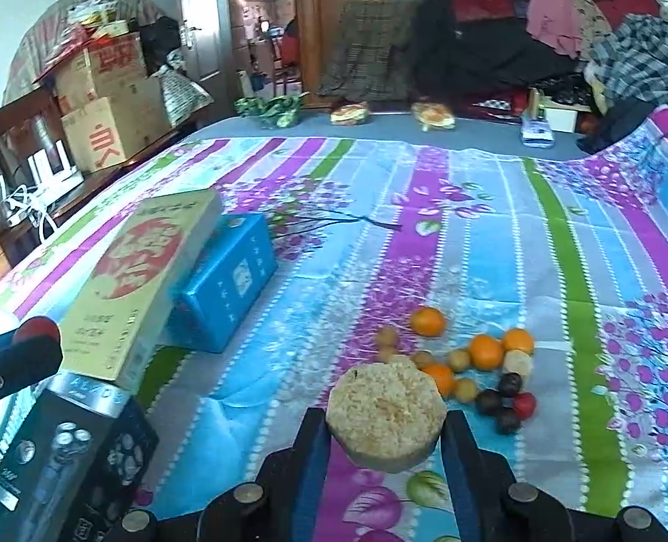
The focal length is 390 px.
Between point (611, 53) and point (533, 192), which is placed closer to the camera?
point (533, 192)

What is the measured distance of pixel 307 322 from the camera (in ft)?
1.412

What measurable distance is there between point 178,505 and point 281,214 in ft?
1.602

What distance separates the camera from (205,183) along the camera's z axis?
2.673 ft

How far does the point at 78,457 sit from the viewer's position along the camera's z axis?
0.714ft

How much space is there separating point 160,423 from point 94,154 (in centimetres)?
161.2

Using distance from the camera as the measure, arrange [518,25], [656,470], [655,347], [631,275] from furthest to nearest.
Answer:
[518,25] > [631,275] > [655,347] > [656,470]

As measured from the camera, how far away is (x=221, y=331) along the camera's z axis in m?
0.404

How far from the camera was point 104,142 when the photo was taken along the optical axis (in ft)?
4.709

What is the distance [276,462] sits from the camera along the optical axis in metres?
0.089

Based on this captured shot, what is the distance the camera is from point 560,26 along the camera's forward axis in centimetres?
103.1

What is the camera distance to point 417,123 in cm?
107.2

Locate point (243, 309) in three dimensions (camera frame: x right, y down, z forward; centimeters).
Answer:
(-10.8, 4.4, 45.0)

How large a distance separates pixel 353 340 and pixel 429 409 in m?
0.296

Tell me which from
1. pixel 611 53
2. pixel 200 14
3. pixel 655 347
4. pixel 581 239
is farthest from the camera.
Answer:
pixel 200 14

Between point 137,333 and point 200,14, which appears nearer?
point 137,333

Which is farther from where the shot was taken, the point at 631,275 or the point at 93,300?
the point at 631,275

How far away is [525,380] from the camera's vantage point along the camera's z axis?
32.2 centimetres

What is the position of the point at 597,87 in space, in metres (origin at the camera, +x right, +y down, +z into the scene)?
(0.785, -0.614, 0.908)

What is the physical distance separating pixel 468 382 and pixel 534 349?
0.100 meters

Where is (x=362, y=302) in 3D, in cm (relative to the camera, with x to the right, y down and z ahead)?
(3.3, 3.7, 45.4)

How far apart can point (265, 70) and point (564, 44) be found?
3648 millimetres

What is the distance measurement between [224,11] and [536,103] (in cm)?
231.4
